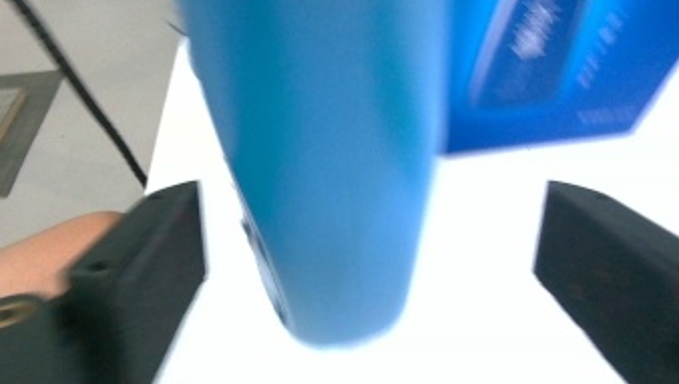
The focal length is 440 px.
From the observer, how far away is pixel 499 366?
0.24 meters

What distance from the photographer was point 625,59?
30.1 centimetres

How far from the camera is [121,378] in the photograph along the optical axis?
0.213 feet

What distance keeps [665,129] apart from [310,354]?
349mm

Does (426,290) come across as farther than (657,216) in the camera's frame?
No

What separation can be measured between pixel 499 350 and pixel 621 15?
0.22 metres

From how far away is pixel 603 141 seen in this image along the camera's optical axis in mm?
358

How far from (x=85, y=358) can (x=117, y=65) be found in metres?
1.80

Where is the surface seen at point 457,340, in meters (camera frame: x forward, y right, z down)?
(0.249, 0.066, 0.084)

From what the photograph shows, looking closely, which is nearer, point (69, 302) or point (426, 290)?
point (69, 302)

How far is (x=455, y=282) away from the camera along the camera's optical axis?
10.73 inches

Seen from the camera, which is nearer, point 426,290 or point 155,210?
point 155,210

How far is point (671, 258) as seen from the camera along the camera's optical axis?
0.07 meters

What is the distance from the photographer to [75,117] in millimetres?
1464

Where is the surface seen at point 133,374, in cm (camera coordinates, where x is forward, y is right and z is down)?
(6.5, -3.1, 2.8)

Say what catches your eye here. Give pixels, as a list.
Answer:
- blue bottle (326, 121)

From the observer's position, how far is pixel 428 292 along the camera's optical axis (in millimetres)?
267

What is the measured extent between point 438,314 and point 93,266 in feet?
0.74
